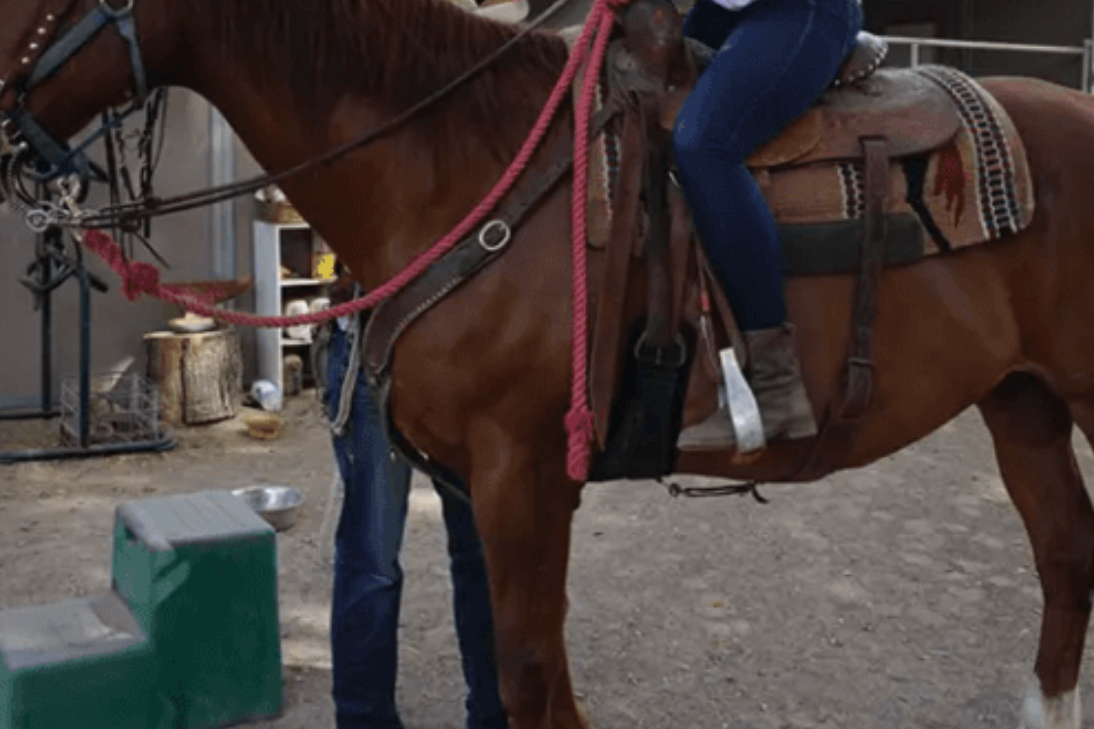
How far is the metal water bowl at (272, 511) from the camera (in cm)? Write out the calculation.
Opposite edges: (234, 494), (302, 494)
True size ≈ 27.9 cm
Size in the image = 302 - 234 = 68 px
Focal length ≈ 1290 px
Distance = focal length * true size / size in the image = 1290 * 27.9 / 68 = 529.3 cm
